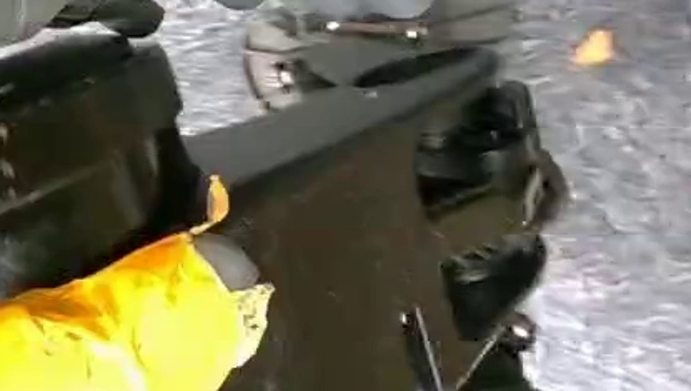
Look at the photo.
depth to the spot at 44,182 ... 12.4 cm
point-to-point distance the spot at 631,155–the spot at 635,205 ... 4.6 cm
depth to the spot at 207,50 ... 65.9 cm
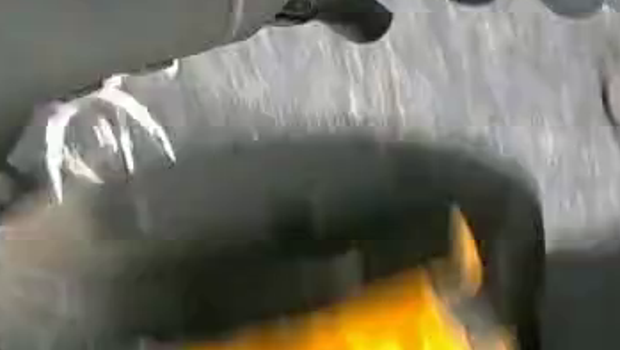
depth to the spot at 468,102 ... 69.3 cm
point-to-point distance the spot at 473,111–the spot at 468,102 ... 1.0 cm
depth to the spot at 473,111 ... 69.2 cm
